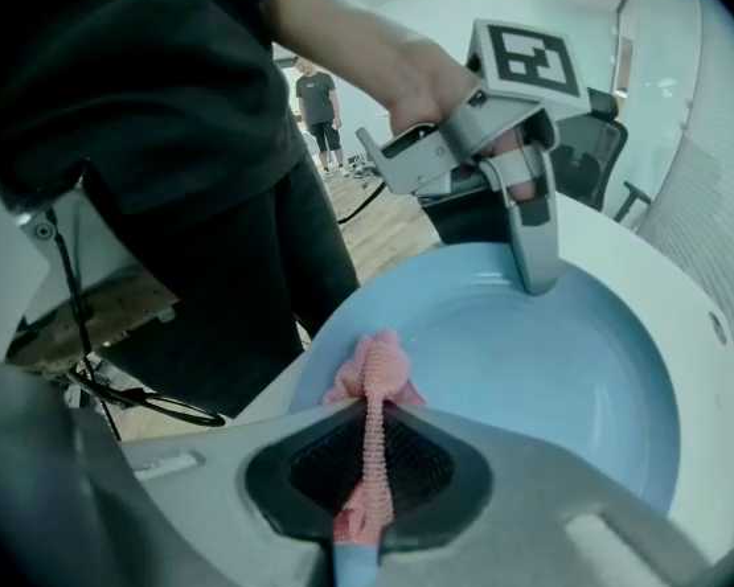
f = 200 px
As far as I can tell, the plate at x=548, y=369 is 4.1 inches from the camera.
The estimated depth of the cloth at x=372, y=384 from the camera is 4.1 inches.
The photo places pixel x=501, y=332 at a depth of 5.1 inches.
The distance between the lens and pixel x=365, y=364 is 4.5 inches.
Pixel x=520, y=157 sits 3.5 inches from the camera.
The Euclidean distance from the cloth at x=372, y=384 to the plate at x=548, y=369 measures 4.9 inches.
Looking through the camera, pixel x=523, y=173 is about 3.6 inches away.
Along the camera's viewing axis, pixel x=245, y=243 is 7.1 inches out.
